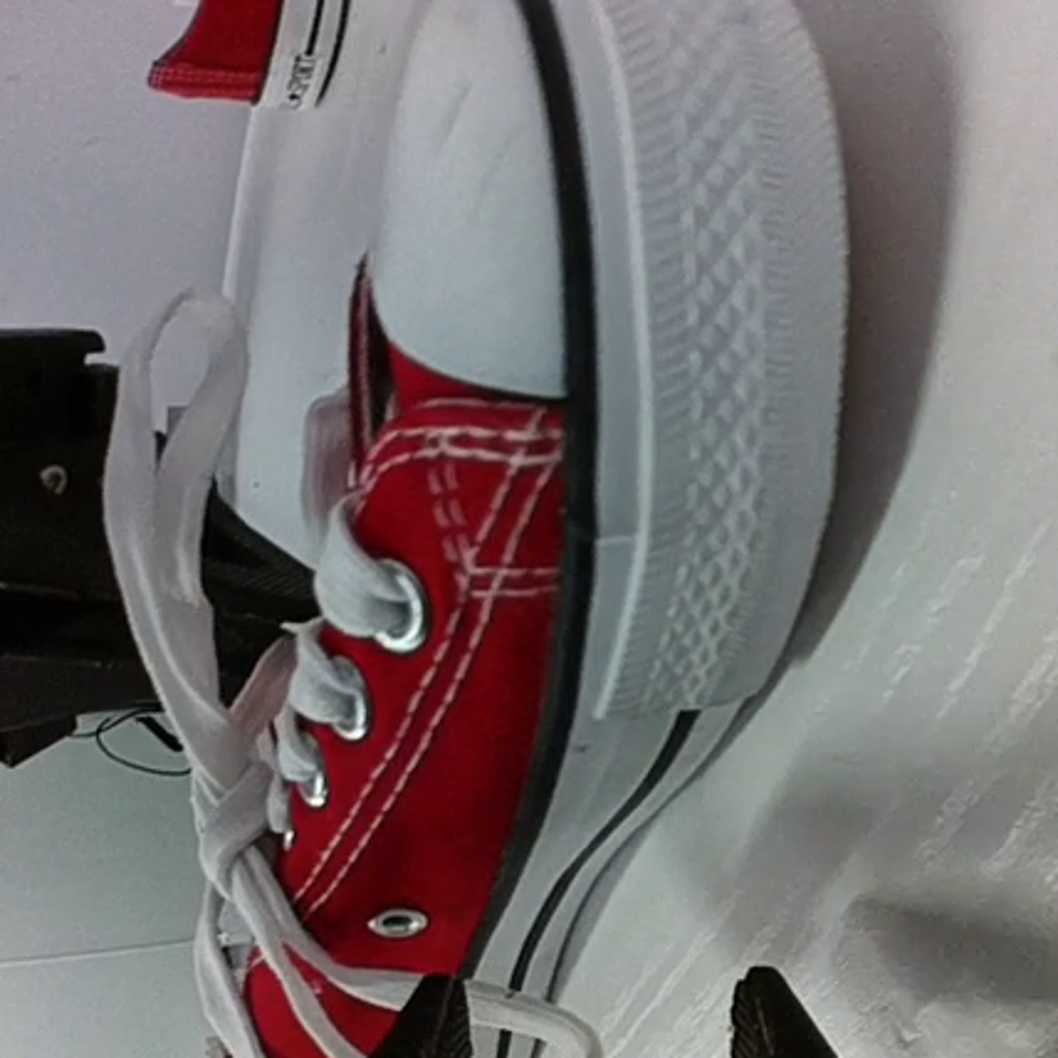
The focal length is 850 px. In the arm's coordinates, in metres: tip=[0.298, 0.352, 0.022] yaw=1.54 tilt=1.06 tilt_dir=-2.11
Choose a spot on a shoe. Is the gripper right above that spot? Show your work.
Shoe: pixel (567, 461)
Going straight down, the gripper lands at: (621, 999)
Gap right in the picture ≈ 0.011 m, ignoring height (the point only appears left of the landing spot because of the viewpoint)
Gap up in the picture ≈ 0.061 m
Picture right, in the arm's axes = (cos(yaw), sin(yaw)) = (cos(1.54), sin(1.54)) = (0.031, 1.000)
Picture up, in the arm's axes = (-sin(yaw), cos(yaw)) = (-1.000, 0.031)
Move = gap right × picture right + gap up × picture up = 0.011 × (0.031, 1.000) + 0.061 × (-1.000, 0.031) = (-0.061, 0.013) m
Goal = tip + move = (0.298, 0.352) + (-0.061, 0.013) = (0.237, 0.365) m
Distance to move = √((-0.061)² + 0.013²) = 0.062 m
Lined up (within 0.02 m)? 0.062 ≥ 0.02, so no
